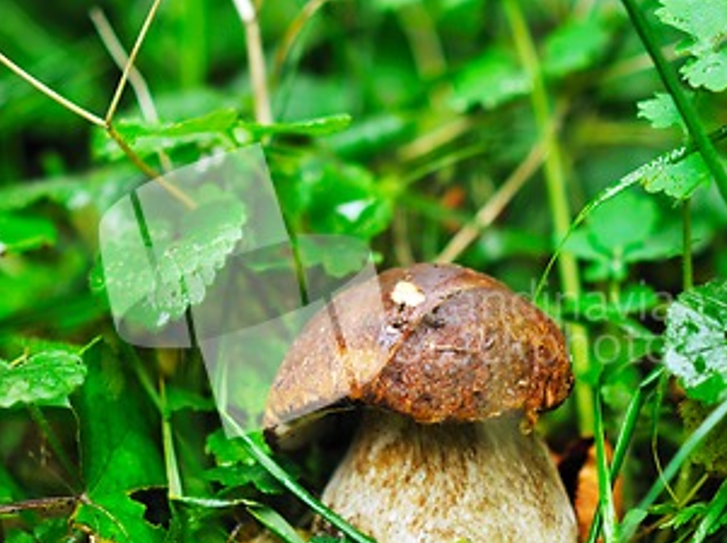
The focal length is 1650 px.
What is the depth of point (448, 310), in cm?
43.0
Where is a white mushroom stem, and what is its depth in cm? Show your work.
Position in the image: (455, 491)
Opposite edges: (336, 469), (573, 517)
Size in pixels = √((573 - 336)² + (517 - 469)²) = 242 px
Physical size ≈ 6.6 cm
Depth = focal length × physical size / size in pixels = 1650 × 6.6 / 242 = 45.0 cm
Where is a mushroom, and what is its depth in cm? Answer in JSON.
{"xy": [435, 416], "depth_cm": 42.1}
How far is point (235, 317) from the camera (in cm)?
50.5
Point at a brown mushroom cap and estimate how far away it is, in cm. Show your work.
Position in the image: (421, 353)
Opposite edges: (278, 370), (563, 339)
Size in pixels = √((563 - 278)² + (370 - 339)²) = 287 px
Physical size ≈ 7.5 cm
Depth = focal length × physical size / size in pixels = 1650 × 7.5 / 287 = 43.1 cm
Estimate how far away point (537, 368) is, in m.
0.43
